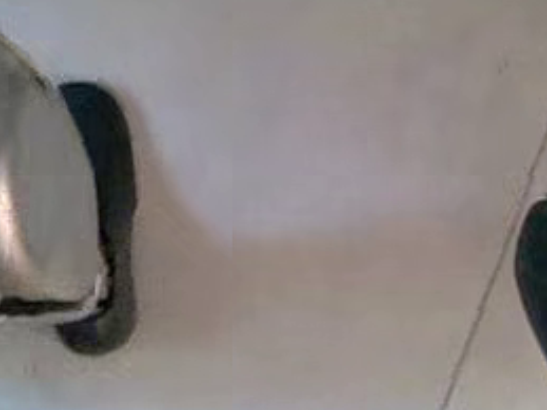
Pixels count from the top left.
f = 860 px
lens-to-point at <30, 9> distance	57.5 cm
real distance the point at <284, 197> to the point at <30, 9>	21.9 cm
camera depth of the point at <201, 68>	58.3 cm
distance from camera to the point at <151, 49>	58.0 cm
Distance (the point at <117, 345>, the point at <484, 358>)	25.7 cm
